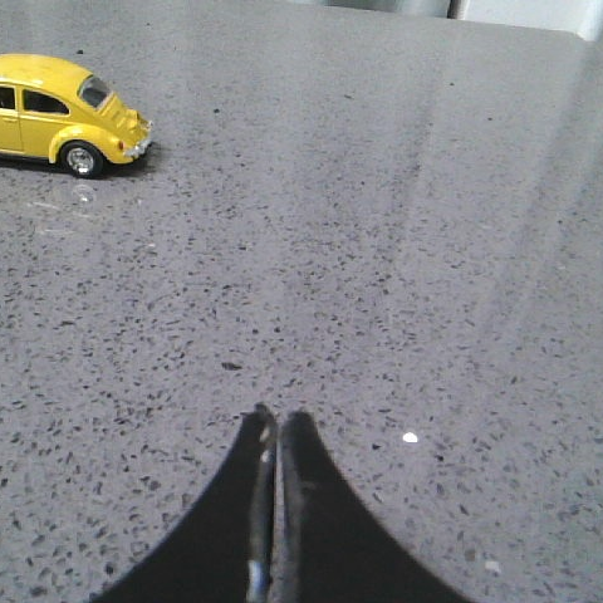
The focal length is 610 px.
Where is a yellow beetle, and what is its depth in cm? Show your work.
Position in the image: (20, 113)
Edges: (18, 155), (30, 54)
Span in pixels = sqrt((30 - 18)^2 + (155 - 54)^2) = 102 px
Actual span: about 4.5 cm
Depth = focal length * actual span / span in pixels = 610 * 4.5 / 102 = 26.9 cm
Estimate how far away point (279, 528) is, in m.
0.143
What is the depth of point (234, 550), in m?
0.071
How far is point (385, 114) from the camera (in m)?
0.378
